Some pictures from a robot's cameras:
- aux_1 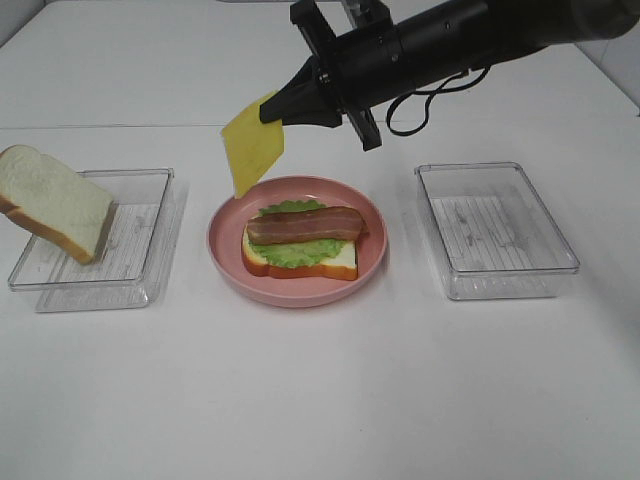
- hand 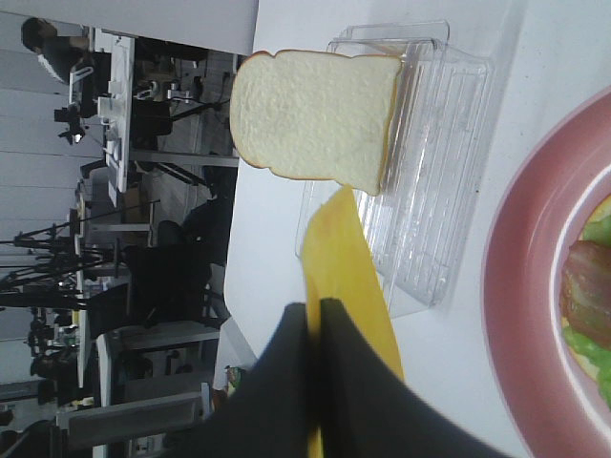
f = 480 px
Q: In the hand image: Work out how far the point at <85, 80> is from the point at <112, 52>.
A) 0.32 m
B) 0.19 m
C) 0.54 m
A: B
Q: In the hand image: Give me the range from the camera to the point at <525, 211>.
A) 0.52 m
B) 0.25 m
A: B
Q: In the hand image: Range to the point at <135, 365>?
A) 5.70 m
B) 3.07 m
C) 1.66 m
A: B
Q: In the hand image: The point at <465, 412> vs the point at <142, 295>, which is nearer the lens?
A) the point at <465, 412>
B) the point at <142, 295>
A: A
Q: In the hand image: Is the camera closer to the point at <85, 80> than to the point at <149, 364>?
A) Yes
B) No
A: A
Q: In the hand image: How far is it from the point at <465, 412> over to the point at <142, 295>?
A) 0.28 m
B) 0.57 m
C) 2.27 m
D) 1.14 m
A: C
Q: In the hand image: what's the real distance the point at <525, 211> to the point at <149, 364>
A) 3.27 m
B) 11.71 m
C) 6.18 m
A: A
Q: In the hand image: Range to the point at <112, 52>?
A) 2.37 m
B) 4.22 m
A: A
